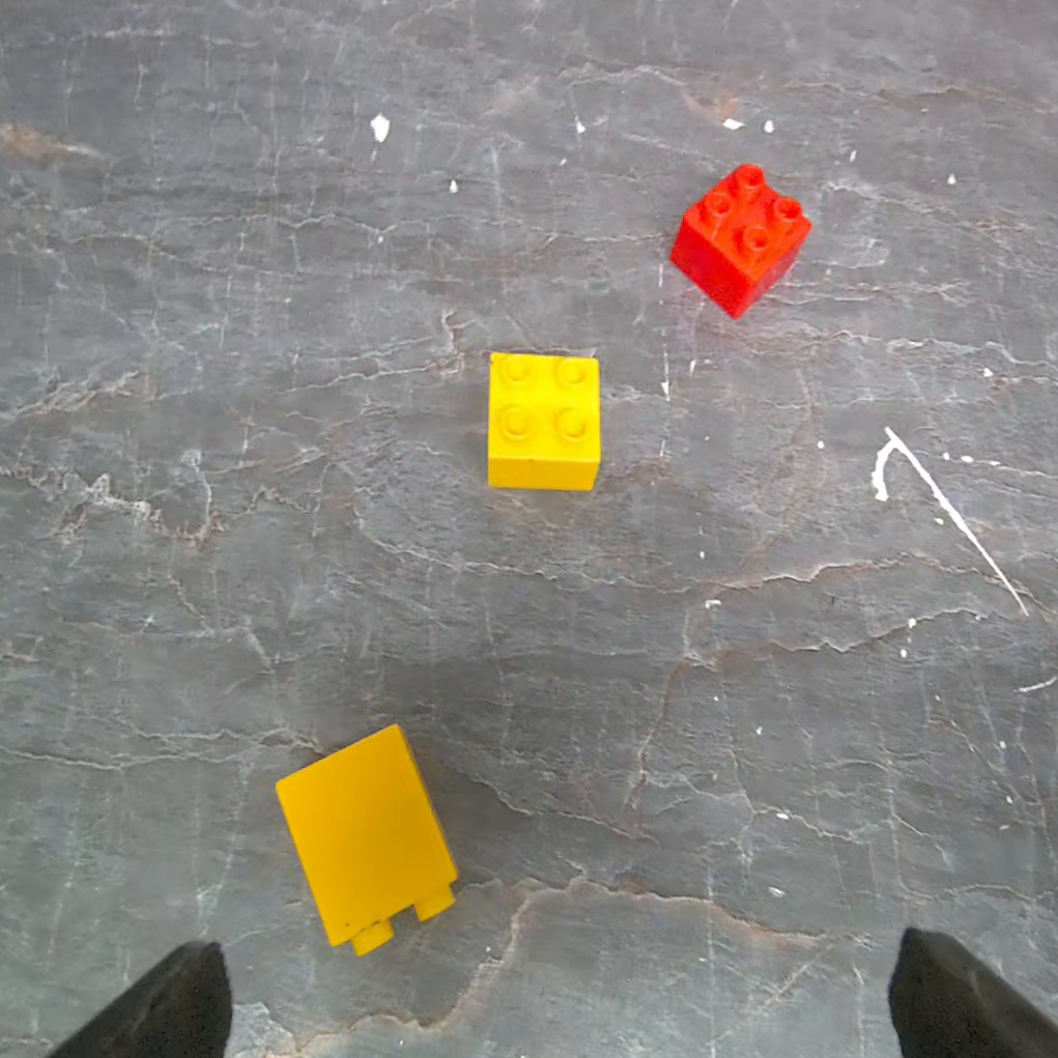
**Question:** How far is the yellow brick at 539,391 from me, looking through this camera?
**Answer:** Depth: 200 millimeters.

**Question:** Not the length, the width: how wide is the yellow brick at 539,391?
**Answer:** About 31 millimeters across.

